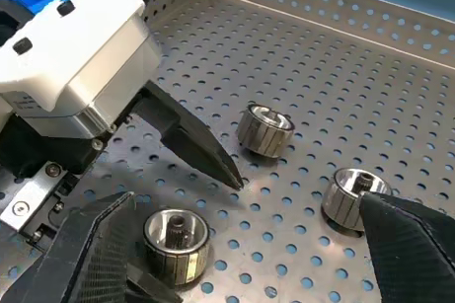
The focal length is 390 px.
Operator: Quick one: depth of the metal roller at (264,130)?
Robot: 24.7cm
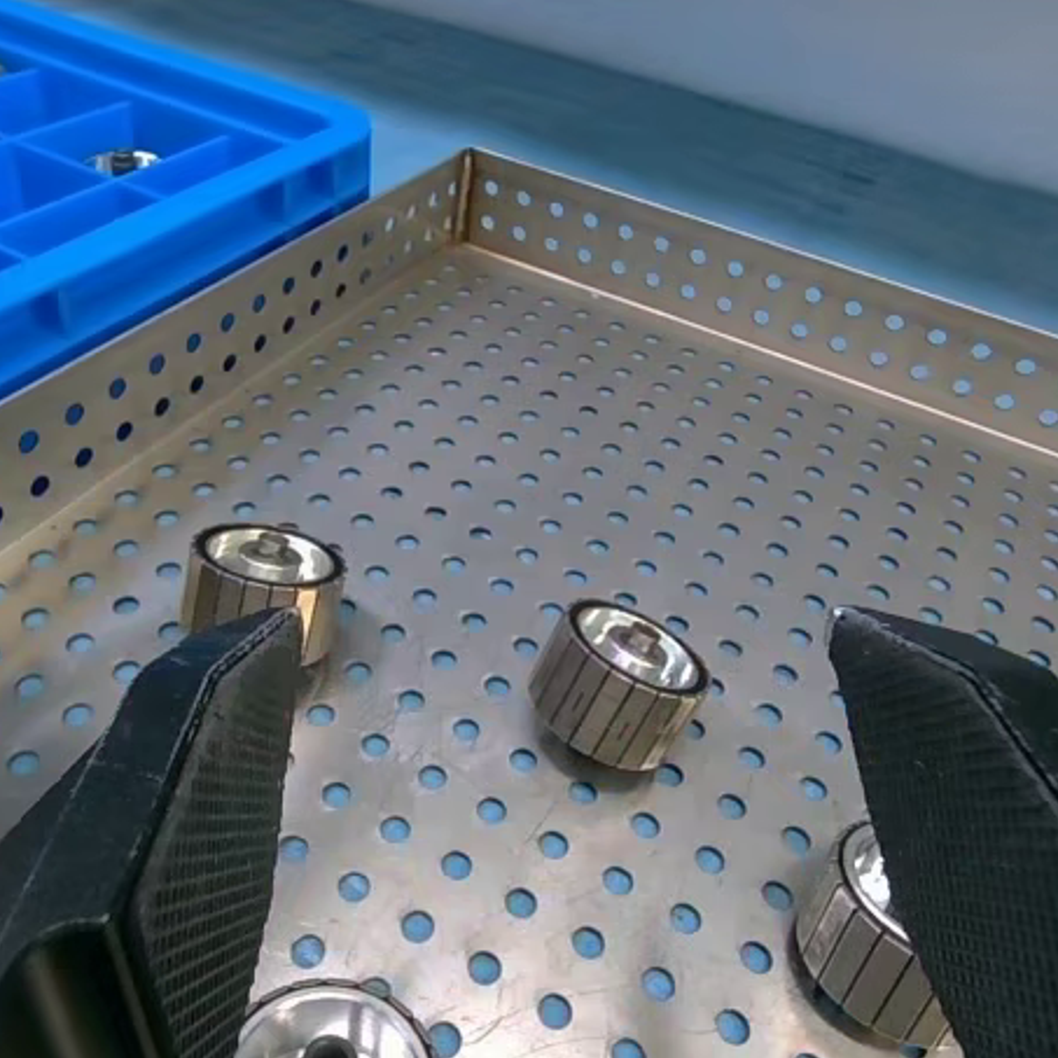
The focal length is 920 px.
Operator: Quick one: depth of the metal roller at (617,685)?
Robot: 19.1cm
